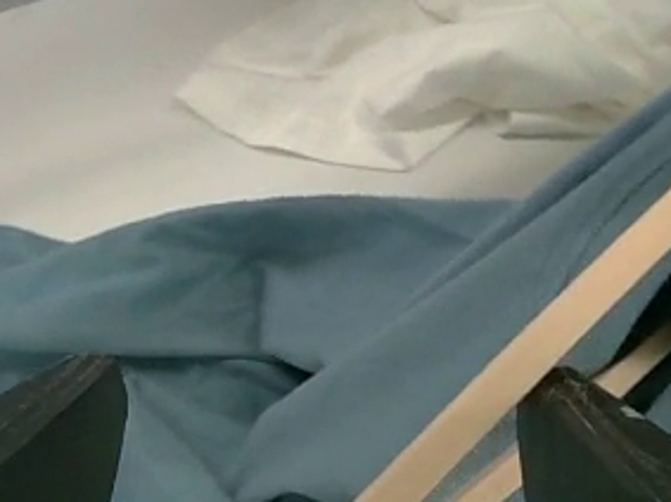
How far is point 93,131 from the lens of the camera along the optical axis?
1.847 ft

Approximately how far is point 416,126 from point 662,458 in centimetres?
50.4

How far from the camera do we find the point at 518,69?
0.577 meters

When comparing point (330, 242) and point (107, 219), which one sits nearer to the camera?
point (330, 242)

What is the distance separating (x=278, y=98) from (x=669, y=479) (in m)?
0.519

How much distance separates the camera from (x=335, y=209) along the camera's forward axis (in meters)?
0.470

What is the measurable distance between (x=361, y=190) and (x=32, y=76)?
0.218 metres

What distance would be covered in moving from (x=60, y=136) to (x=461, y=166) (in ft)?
0.807

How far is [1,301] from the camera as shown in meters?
0.448

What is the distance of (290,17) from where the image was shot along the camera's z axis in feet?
2.100

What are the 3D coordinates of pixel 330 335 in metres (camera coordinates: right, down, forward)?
(-0.002, 0.041, 0.449)

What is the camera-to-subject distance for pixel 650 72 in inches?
24.07

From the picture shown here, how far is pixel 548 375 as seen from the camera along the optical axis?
0.134 metres

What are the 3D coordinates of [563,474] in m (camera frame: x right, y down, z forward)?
(0.030, 0.029, 0.120)

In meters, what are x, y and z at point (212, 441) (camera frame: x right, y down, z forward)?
(-0.055, 0.086, 0.414)

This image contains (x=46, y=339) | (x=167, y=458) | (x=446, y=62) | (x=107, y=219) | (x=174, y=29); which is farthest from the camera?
(x=174, y=29)

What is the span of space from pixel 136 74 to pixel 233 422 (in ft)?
0.882

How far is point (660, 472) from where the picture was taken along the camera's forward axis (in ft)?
0.309

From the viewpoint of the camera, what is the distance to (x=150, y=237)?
0.470 m

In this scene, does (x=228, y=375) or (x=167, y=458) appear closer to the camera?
(x=167, y=458)

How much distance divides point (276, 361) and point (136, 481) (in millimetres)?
95

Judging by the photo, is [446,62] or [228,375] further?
[446,62]

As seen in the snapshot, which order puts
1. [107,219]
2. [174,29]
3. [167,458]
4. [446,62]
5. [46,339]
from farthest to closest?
1. [174,29]
2. [446,62]
3. [107,219]
4. [46,339]
5. [167,458]
